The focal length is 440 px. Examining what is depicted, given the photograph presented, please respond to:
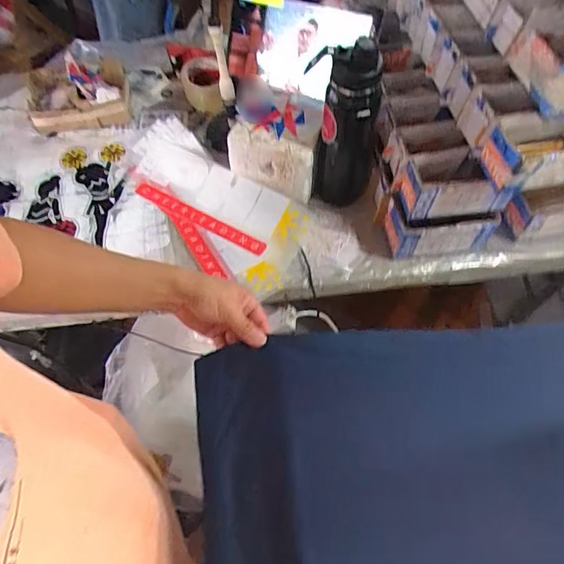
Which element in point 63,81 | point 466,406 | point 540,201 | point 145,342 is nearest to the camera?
point 466,406

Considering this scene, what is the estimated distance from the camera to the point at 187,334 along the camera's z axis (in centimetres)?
106.7

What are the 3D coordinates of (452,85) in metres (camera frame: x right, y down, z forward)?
(0.261, -0.301, 0.677)

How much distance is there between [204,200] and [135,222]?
124 millimetres

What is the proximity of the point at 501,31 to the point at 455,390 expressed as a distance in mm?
488

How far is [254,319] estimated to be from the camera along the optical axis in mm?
539

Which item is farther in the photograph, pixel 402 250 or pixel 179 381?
pixel 179 381

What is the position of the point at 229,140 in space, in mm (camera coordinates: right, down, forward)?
(-87, -236, 745)

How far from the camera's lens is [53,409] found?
0.303 m

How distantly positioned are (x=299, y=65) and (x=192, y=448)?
0.846 meters

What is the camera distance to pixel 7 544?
0.229 metres

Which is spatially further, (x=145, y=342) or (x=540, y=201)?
(x=145, y=342)

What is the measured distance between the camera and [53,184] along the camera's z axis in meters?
0.816

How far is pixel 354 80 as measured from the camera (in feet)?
1.916

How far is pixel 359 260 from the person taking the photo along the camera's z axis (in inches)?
29.03

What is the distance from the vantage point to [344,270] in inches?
28.41

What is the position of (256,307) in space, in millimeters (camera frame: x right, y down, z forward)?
(-30, 31, 536)

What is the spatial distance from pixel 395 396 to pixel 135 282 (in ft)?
1.011

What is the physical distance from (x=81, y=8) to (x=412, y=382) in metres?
2.501

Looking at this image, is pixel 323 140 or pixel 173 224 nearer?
pixel 323 140

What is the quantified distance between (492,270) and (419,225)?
0.168 metres

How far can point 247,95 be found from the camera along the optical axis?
819 mm

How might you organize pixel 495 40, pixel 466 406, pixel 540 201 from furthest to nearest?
pixel 540 201 > pixel 495 40 > pixel 466 406
